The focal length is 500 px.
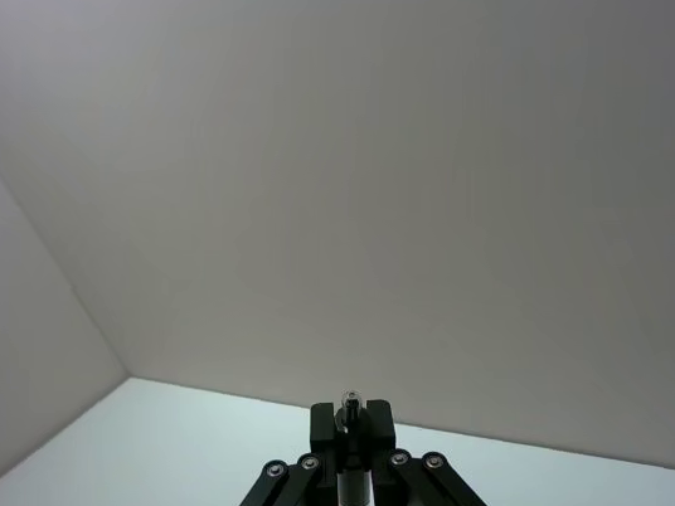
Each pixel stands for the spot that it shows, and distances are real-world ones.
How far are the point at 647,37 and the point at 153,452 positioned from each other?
0.706 metres

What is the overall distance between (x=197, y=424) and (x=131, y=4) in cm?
52.7

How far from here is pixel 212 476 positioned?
580 millimetres

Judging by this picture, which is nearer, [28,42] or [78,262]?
[28,42]

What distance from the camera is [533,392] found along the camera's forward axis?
42.6 cm

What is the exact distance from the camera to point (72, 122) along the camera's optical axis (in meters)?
0.603

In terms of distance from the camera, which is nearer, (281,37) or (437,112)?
(437,112)

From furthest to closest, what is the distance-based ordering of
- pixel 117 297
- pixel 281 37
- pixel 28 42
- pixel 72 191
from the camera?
pixel 117 297 → pixel 72 191 → pixel 28 42 → pixel 281 37

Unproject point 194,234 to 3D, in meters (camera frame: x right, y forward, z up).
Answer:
(-0.169, 0.586, 0.021)

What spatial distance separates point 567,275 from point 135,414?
693mm

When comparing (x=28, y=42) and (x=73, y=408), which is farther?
(x=73, y=408)

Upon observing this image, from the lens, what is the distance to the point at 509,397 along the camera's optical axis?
44.5 centimetres

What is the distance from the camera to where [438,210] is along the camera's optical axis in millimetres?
386

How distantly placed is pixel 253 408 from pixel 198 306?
15.9cm

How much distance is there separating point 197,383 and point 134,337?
15.8cm

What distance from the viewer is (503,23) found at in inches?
11.51

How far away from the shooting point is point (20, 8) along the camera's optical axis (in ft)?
1.766

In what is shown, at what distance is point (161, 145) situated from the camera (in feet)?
1.747

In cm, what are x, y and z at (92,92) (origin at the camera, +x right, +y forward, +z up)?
(-26.9, 54.7, 17.6)

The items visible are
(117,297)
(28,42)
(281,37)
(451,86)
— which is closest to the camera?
(451,86)

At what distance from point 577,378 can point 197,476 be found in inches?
17.64

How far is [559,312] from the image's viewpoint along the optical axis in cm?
37.1

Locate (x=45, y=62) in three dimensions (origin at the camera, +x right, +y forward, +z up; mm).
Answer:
(-331, 566, 217)
